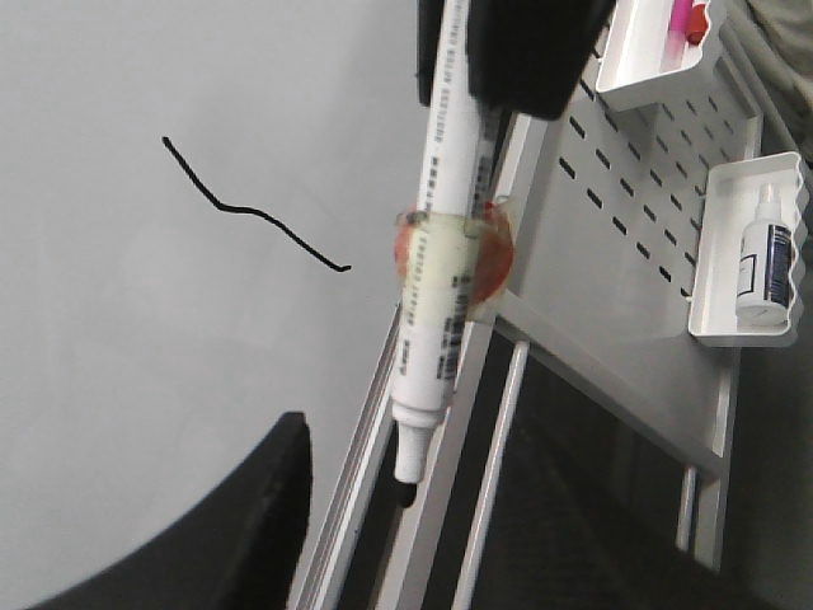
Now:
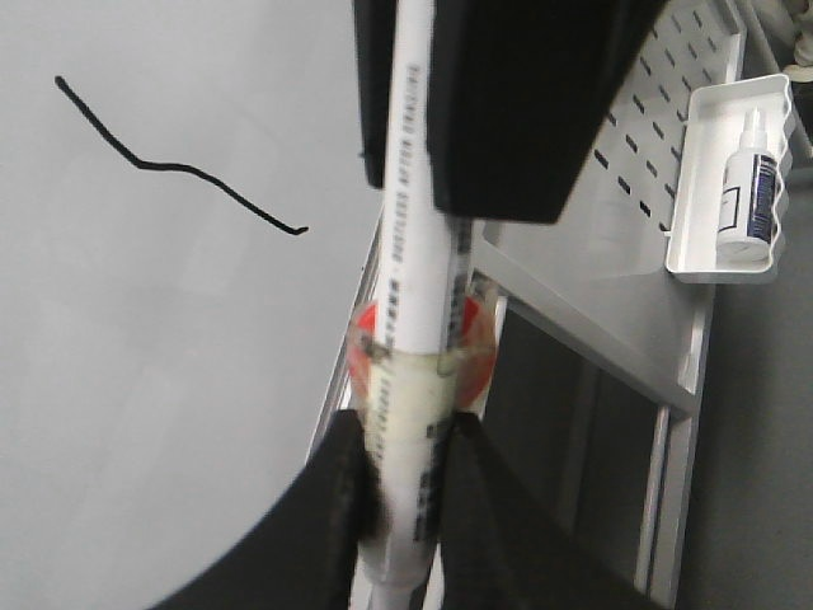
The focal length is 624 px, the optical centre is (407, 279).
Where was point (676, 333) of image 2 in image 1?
[702, 396]
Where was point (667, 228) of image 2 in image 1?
[688, 293]
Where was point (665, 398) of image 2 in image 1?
[691, 458]
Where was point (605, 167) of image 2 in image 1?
[623, 233]
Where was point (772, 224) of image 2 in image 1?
[789, 289]
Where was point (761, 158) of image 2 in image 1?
[776, 228]
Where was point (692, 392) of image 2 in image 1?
[720, 454]
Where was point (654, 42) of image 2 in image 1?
[670, 124]
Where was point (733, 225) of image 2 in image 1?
[751, 290]
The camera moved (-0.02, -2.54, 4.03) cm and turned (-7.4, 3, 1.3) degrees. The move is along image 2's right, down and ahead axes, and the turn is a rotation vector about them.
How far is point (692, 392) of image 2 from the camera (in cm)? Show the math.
Match in image 1: (720, 454)
Lens distortion: small
Without the rotation = (720, 454) rotated by (7.4, -3, -1.3) degrees = (675, 360)
Disparity in y = 360 - 392 = -32 px
Pixels from centre = 360 - 279 = 81 px
Depth = (focal length * move down - pixels from centre * move ahead) / disparity = (624 * (-2.54) - 81 * 4.03) / (-32) = (-1584.96 - 326.43) / (-32) = -1911.39 / (-32) = 59.7 cm
